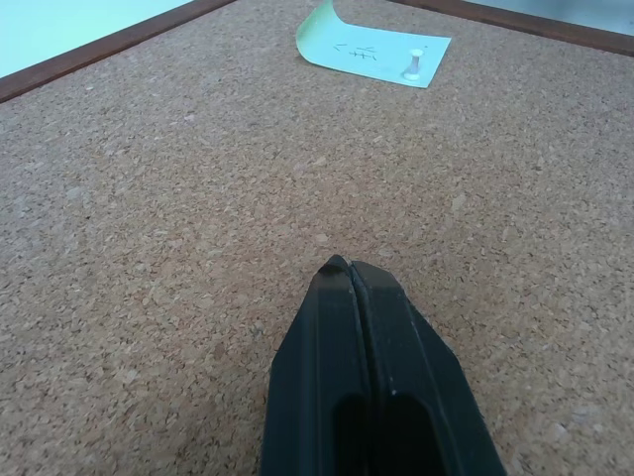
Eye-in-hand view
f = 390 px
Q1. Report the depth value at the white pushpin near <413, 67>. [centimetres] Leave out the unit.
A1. 17.5

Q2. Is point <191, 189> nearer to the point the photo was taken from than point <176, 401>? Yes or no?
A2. No.

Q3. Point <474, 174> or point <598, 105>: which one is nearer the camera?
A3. point <474, 174>

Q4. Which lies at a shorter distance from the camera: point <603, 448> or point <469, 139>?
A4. point <603, 448>

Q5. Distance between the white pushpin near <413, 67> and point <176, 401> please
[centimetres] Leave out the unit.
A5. 16.3

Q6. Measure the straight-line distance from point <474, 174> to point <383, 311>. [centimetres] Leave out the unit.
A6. 8.1

